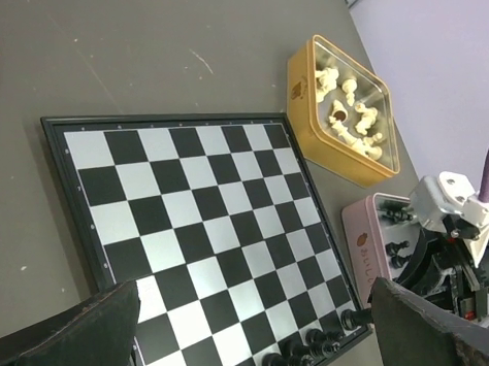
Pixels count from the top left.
- To put the board at column 198, row 208 where the tiny black pawn at column 273, row 363 is, should it go right or left in the photo?
= right
- Toward the board at column 198, row 208 in the image: is the tiny black pawn at column 273, row 363 moved up or down?
= up
- Suppose the gripper extends 20 cm forward. Do the fingertips end up short of the point level with the tiny black pawn at column 273, row 363? (Y/N)
= N
